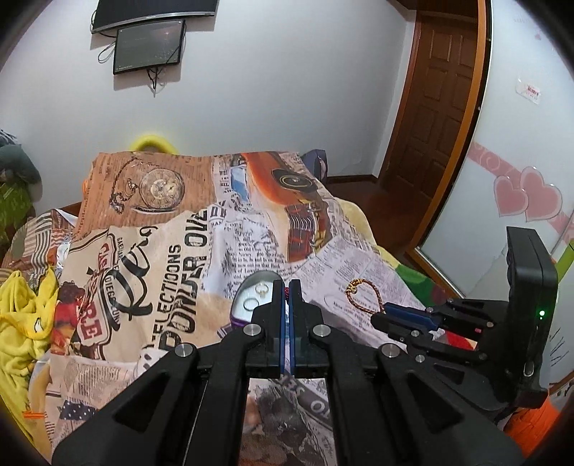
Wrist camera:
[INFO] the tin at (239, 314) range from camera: 268mm
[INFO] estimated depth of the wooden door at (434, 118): 1389mm
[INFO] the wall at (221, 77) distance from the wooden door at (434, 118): 1682mm
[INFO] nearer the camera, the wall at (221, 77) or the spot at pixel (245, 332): the spot at pixel (245, 332)
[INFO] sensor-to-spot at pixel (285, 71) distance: 1192mm
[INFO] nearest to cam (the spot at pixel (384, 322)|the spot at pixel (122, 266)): the spot at pixel (384, 322)
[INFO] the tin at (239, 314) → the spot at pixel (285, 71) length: 1490mm
